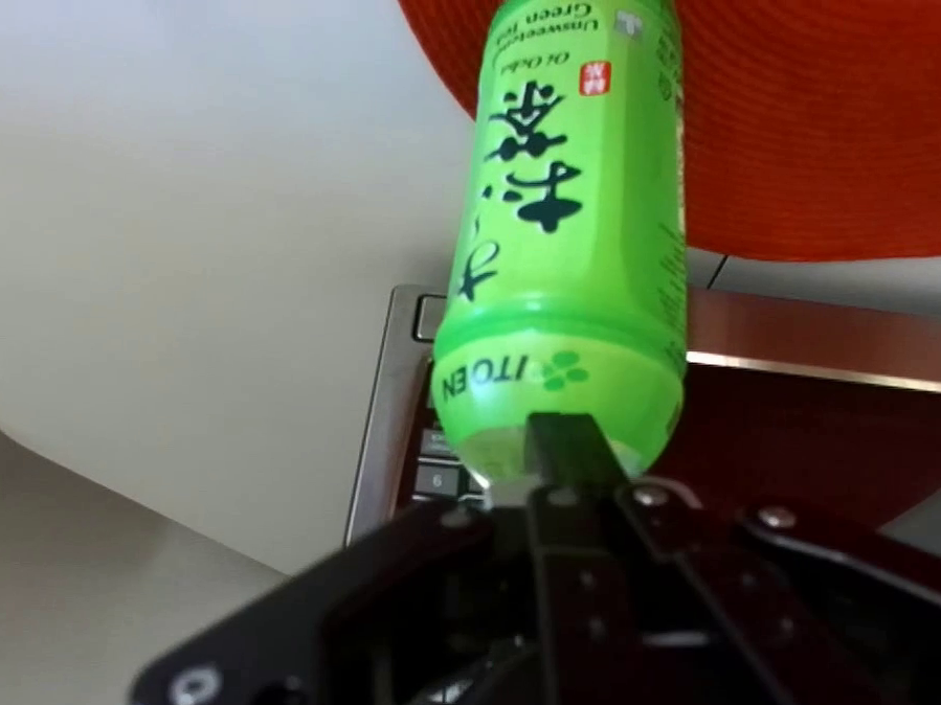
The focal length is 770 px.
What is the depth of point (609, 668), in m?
0.080
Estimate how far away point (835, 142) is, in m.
0.296
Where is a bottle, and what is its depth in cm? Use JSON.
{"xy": [562, 331], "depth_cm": 16.7}
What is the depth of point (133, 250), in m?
0.409
